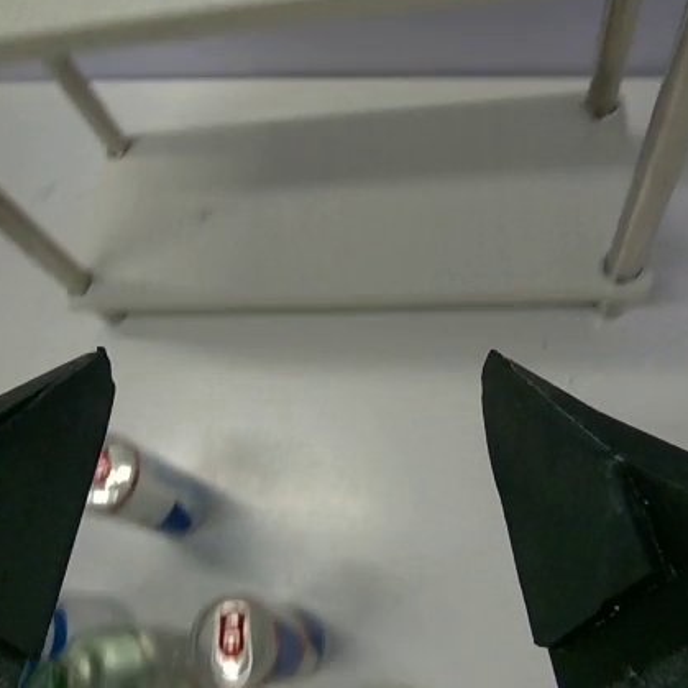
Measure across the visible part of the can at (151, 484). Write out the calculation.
True span ≈ 4.7 cm
Edge pixels: (140, 524), (159, 461)
Span in the image = √((159 - 140)² + (524 - 461)²) = 66 px
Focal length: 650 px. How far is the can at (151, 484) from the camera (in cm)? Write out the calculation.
Depth = focal length · true span / span in the image = 650 · 4.7 / 66 = 46.3 cm
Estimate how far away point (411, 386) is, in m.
0.549
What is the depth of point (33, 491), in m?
0.110
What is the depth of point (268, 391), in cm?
57.7
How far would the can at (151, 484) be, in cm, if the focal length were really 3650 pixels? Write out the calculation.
Depth = focal length · true span / span in the image = 3650 · 4.7 / 66 = 259.9 cm
